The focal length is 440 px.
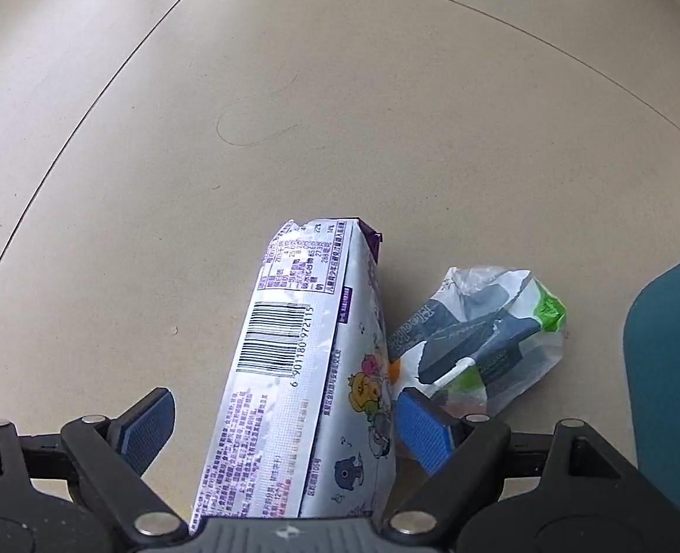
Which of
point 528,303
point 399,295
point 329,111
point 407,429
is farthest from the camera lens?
point 329,111

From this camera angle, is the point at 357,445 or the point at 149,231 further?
the point at 149,231

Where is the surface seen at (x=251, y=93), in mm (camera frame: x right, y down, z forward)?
(-58, -127, 277)

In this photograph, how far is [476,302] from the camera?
21.5cm

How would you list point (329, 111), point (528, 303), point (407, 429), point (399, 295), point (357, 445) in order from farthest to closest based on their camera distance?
point (329, 111)
point (399, 295)
point (528, 303)
point (357, 445)
point (407, 429)

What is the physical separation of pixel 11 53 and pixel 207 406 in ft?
1.152

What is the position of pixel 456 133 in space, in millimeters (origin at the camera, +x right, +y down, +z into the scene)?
(86, -103, 294)

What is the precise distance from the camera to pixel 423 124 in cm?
29.1

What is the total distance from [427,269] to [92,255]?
0.194 meters

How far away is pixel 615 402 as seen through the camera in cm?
24.4

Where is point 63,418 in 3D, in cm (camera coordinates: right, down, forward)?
(-14.3, 7.5, 18.5)

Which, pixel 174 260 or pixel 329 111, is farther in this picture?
pixel 329 111

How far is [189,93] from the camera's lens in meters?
0.269

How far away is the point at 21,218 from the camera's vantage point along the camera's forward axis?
0.217m

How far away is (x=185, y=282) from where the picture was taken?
0.732 feet

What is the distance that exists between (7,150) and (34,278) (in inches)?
4.37

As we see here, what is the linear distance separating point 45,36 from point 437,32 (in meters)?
0.352

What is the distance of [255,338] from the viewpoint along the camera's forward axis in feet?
0.543

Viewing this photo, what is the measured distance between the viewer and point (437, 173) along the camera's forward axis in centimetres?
27.7

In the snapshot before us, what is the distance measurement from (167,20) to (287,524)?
37.2 cm

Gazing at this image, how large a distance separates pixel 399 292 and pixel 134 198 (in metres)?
0.165

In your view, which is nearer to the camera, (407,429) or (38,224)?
(407,429)

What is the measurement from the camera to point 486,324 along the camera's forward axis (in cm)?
19.6
